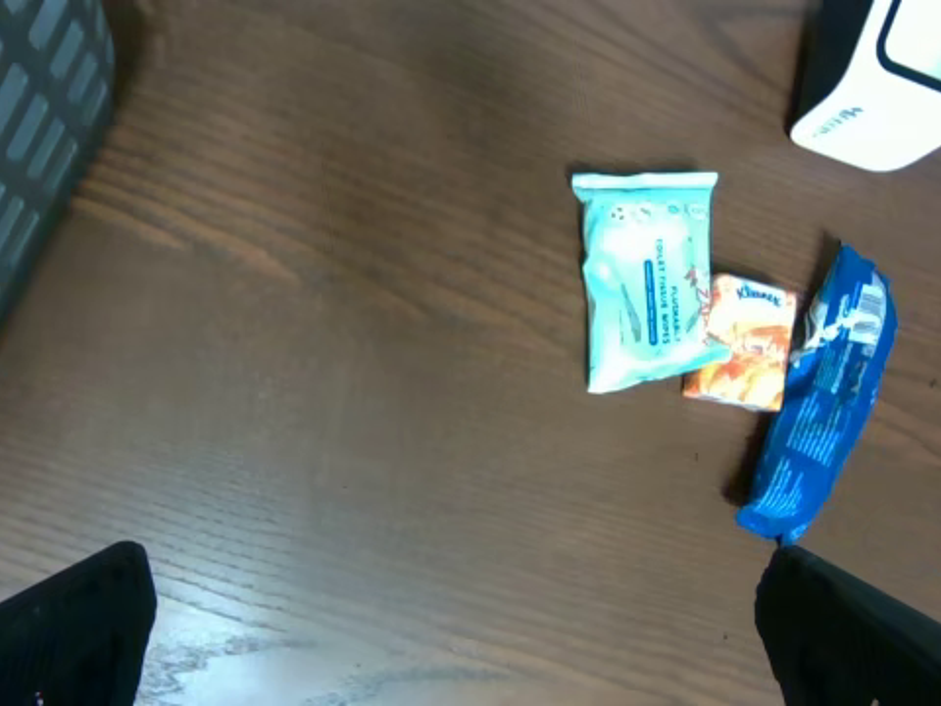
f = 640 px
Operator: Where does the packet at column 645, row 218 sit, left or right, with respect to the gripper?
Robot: right
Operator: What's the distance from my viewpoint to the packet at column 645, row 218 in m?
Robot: 0.368
